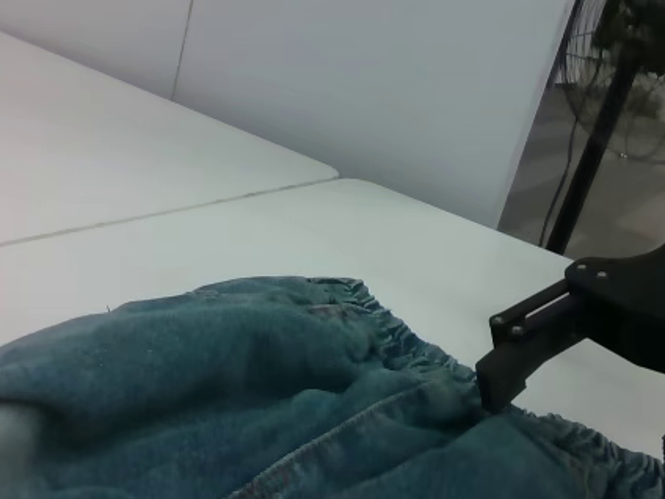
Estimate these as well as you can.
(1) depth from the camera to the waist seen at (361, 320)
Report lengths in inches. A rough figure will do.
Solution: Looks like 19 inches.
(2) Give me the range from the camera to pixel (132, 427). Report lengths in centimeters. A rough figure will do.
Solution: I'd say 36 centimeters.
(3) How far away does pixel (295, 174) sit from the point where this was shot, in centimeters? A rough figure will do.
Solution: Somewhere near 84 centimeters.
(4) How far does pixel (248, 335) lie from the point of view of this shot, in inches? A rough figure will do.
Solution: Around 16 inches.
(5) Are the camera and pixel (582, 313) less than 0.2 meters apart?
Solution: nope
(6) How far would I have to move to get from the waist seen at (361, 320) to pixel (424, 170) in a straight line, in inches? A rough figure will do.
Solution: Around 18 inches.
